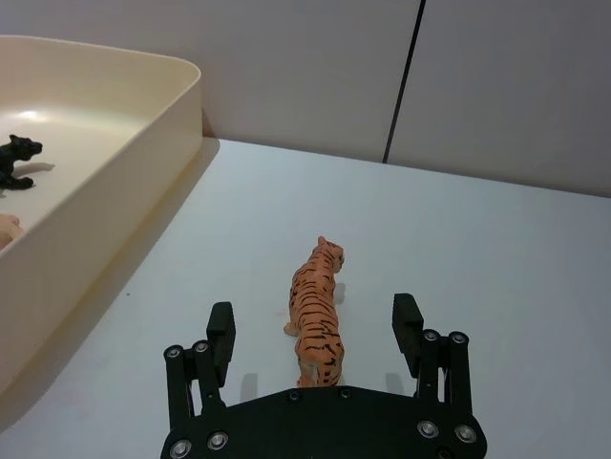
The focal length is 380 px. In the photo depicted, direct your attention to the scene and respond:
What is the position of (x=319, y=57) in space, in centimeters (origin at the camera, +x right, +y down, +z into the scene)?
(1.2, -17.0, 37.1)

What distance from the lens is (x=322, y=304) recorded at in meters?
0.20

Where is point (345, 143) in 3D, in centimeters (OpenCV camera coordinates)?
(4.3, -9.8, 42.9)

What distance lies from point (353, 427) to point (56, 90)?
46.5 cm

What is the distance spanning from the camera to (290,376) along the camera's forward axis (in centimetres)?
23.0

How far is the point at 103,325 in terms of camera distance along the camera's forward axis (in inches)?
9.46

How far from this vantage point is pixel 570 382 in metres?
0.25

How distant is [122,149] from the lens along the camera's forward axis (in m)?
0.24

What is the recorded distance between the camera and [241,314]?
0.26 m

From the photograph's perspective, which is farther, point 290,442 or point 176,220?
point 176,220

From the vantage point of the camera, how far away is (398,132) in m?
0.41

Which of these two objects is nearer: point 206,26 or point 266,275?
point 266,275

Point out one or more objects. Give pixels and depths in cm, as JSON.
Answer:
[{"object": "orange striped toy tiger", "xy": [318, 311], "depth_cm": 19.5}]

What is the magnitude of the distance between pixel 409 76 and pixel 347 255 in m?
0.20

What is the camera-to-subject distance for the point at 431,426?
0.10m

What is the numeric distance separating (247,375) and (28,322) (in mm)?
123

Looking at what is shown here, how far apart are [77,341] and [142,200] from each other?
0.11 m

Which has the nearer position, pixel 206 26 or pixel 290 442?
pixel 290 442
